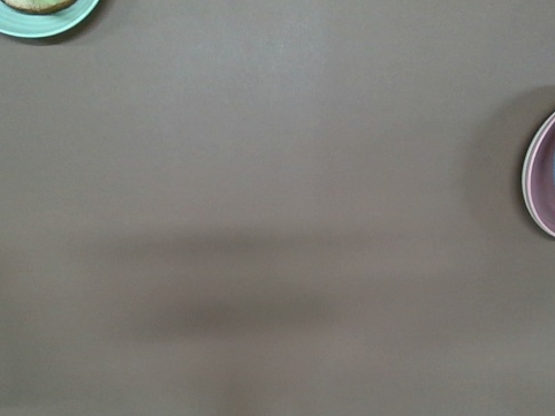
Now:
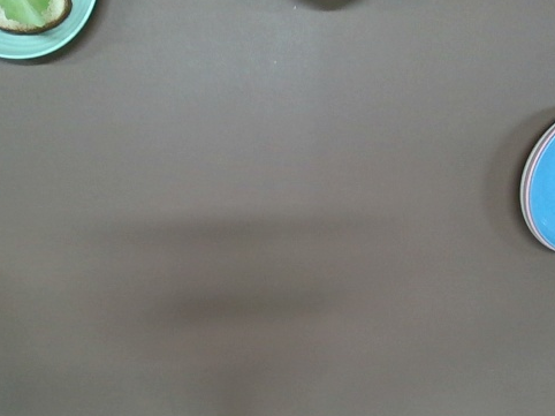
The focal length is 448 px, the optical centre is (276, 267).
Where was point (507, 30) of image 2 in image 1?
[510, 18]
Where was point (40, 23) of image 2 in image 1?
[53, 1]
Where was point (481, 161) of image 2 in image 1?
[484, 148]
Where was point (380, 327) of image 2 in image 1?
[382, 313]
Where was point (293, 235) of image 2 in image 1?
[297, 219]
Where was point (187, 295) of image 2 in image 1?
[191, 278]
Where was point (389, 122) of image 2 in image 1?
[394, 108]
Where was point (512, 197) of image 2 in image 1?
[515, 185]
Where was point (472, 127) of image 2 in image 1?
[475, 114]
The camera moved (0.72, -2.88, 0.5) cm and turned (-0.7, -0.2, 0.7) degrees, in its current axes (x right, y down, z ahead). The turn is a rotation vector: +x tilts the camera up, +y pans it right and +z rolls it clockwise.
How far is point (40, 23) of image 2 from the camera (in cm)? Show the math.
In image 1: (53, 1)
Lens distortion: small
Without the rotation = (53, 1) rotated by (0.7, 0.2, -0.7) degrees = (50, -3)
Disparity in y = -3 - 23 = -26 px
Pixels from centre = -3 - 267 = -270 px
Depth = (focal length * move down - pixels from centre * move ahead) / disparity = (448 * (-2.88) - (-270) * 0.5) / (-26) = (-1290.24 - (-135)) / (-26) = -1155.24 / (-26) = 44.4 cm
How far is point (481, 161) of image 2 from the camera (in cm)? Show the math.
In image 1: (484, 148)
Lens distortion: small
Without the rotation = (484, 148) rotated by (0.7, 0.2, -0.7) degrees = (485, 139)
Disparity in y = 139 - 161 = -22 px
Pixels from centre = 139 - 267 = -128 px
Depth = (focal length * move down - pixels from centre * move ahead) / disparity = (448 * (-2.88) - (-128) * 0.5) / (-22) = (-1290.24 - (-64)) / (-22) = -1226.24 / (-22) = 55.7 cm
